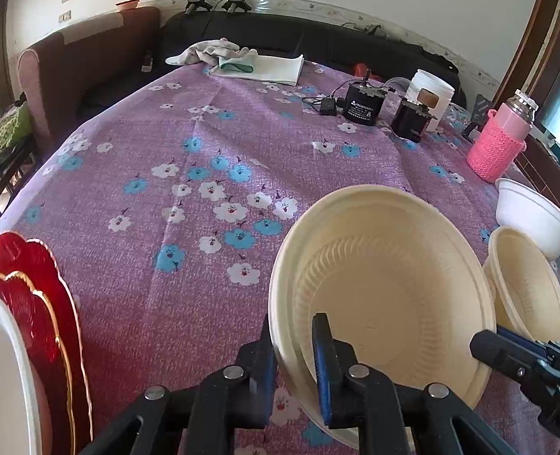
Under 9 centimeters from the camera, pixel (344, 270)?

nope

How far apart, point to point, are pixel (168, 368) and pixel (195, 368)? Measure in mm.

17 millimeters

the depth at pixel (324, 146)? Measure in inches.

11.5 inches

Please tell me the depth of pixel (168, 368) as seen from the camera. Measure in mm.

124 millimeters

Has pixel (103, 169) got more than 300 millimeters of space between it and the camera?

nope

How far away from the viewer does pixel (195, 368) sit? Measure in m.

0.127 meters

